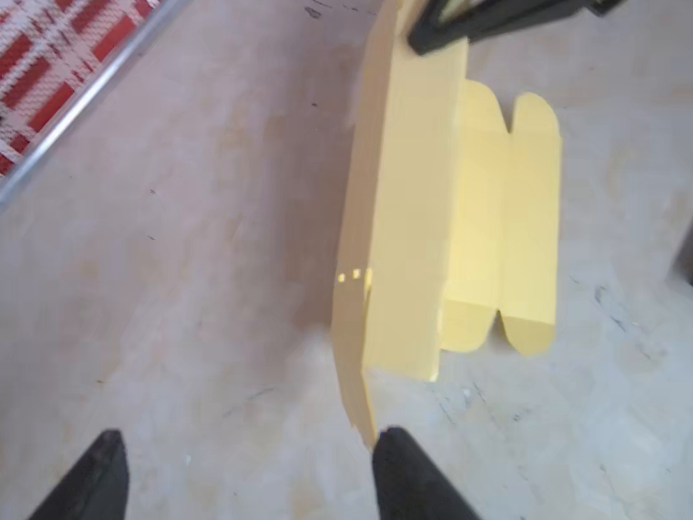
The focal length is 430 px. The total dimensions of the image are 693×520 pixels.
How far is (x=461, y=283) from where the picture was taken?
33.7 centimetres

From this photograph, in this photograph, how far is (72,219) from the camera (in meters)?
0.397

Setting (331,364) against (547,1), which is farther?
(331,364)

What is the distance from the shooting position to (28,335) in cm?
36.5

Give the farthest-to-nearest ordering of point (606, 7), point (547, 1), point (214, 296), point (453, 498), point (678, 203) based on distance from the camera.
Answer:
point (678, 203)
point (214, 296)
point (606, 7)
point (547, 1)
point (453, 498)

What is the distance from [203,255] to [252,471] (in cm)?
17.3

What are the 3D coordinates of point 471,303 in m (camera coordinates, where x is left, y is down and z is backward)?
(-0.084, 0.027, -0.343)

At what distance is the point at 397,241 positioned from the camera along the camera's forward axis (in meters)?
0.229

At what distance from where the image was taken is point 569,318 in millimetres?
384

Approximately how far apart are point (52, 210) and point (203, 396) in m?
0.246

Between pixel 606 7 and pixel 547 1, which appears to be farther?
pixel 606 7

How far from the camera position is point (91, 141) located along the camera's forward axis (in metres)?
0.421

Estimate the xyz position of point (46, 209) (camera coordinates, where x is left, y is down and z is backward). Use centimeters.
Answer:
(31.7, -4.8, -40.0)

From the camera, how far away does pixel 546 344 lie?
37.4cm

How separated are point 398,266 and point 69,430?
318mm

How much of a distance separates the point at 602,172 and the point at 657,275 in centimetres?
8.6

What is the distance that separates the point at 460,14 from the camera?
229 mm

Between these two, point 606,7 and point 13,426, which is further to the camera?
point 13,426

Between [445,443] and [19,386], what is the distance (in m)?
0.364

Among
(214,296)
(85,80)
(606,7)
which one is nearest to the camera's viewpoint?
(606,7)

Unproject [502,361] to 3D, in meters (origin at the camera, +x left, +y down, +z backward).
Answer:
(-0.112, 0.069, -0.374)

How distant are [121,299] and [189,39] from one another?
292 millimetres

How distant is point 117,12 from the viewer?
0.467 m
